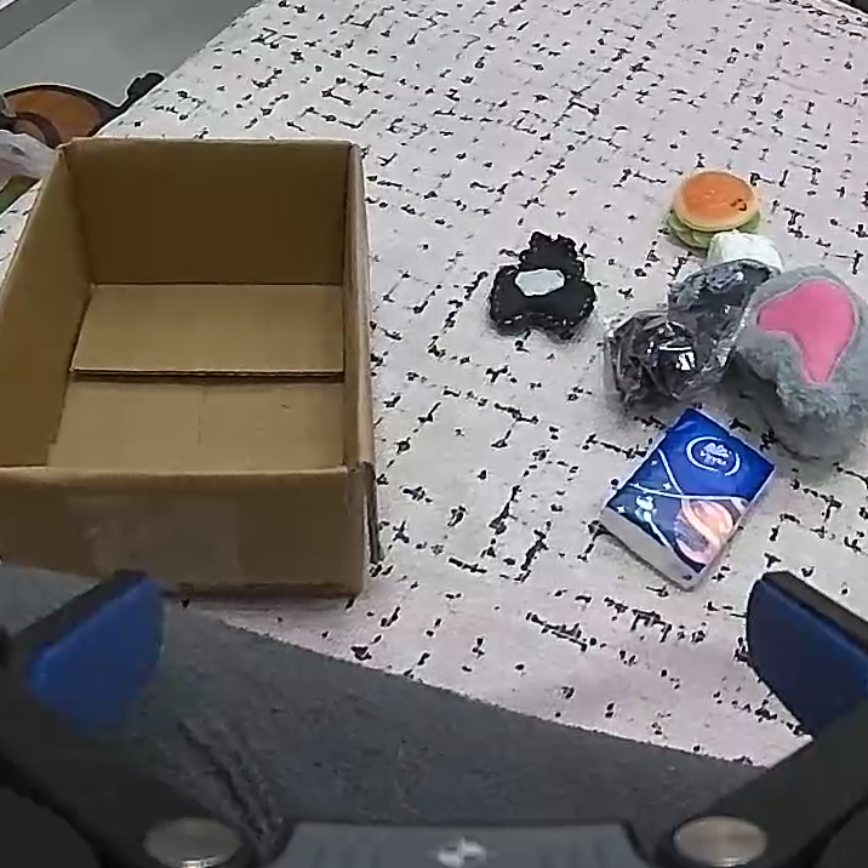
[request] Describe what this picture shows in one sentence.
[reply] A gripper with blue-padded fingers faces a white cloth with black dashed markings, on which sit an open cardboard box and several small items, including a toy burger, a blue packet, a black item with a white patch, dark things in clear plastic and a fluffy grey and pink object.
[request] How far into the scene is the burger-shaped squishy @ (715, 203), counting from the camera (inches)? Leave out the unit.
[reply] 20.5
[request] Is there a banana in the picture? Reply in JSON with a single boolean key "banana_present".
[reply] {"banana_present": false}
[request] How wide should I open the fingers to get around the blue tissue pack @ (692, 495) (inches)? Leave out the unit.
[reply] 2.1
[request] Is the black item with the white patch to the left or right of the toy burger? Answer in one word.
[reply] Left
